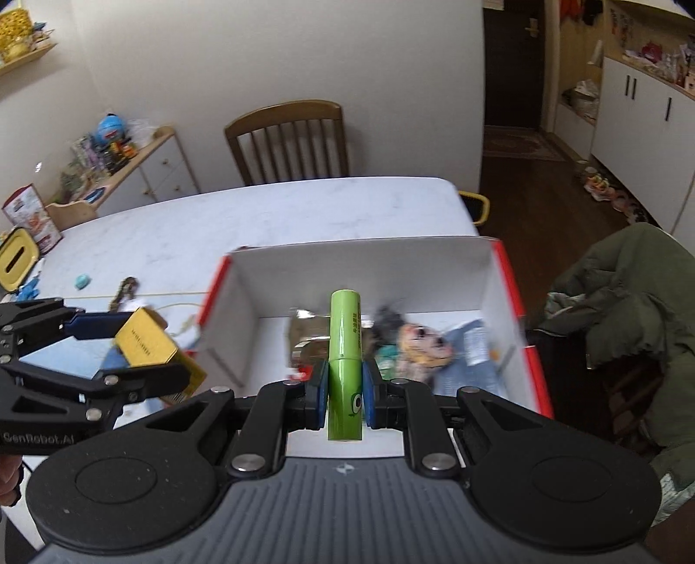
From where this photo was taken, how far away is the surface at (406, 84)?
(A) 70.2 cm
(B) 101.2 cm

(B) 101.2 cm

How far away from the viewer does the surface at (416, 169) sit?
(A) 128.0 cm
(B) 44.3 cm
(C) 217.4 cm
(D) 75.3 cm

(A) 128.0 cm

Can you tell me whether the surface at (340, 81) or the surface at (512, 74) is closer to the camera?
(A) the surface at (340, 81)
(B) the surface at (512, 74)

(A) the surface at (340, 81)

The surface at (143, 395) and the surface at (503, 200): which is further from the camera?
(A) the surface at (503, 200)
(B) the surface at (143, 395)

(A) the surface at (503, 200)

The surface at (512, 74) to the surface at (406, 84), how far?
(A) 187.3 cm
(B) 96.9 cm

(A) 187.3 cm

distance from camera to the surface at (389, 329)?
(A) 32.5 cm
(B) 16.5 cm

(A) 32.5 cm

